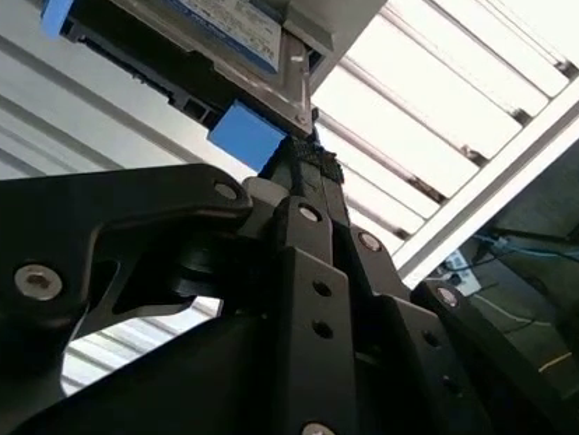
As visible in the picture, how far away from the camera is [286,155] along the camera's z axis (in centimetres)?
16.7

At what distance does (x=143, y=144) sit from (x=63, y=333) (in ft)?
1.113

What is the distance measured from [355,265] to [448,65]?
28.3 centimetres

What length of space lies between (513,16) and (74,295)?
0.346 meters

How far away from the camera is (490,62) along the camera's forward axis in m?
0.359

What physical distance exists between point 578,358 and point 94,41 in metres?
1.585

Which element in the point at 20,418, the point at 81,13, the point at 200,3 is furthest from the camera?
the point at 200,3

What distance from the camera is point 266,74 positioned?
0.230 metres

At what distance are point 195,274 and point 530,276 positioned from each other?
152.0 centimetres

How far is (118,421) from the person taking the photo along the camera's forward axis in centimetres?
6.2

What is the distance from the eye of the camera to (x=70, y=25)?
19.5cm

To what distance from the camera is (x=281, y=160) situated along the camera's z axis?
17.1 centimetres

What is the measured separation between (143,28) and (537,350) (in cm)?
171.0

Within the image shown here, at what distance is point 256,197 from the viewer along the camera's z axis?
0.126 metres

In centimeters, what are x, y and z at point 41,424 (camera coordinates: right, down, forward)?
(-2.6, 2.2, 5.8)

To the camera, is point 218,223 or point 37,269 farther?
point 218,223

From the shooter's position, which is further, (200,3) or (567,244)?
(567,244)

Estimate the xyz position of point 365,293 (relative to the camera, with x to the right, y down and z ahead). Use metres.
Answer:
(0.014, 0.014, 0.107)

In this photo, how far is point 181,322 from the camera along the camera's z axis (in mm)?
485

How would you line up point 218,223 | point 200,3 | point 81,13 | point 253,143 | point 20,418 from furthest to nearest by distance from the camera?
point 200,3 > point 253,143 > point 81,13 > point 218,223 > point 20,418

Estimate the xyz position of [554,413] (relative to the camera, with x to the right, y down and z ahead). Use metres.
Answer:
(0.043, 0.032, 0.093)

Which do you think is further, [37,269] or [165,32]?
[165,32]

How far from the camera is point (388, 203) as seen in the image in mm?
419
